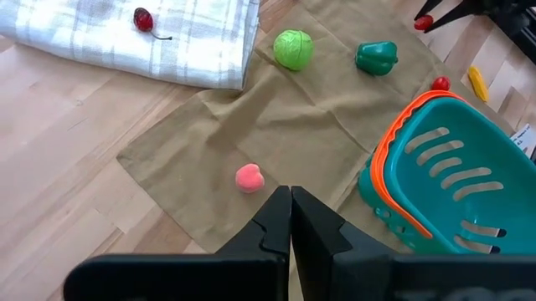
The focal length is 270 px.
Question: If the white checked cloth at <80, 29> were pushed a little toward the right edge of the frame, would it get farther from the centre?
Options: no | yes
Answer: no

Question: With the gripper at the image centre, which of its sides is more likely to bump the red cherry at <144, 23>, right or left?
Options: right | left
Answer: left

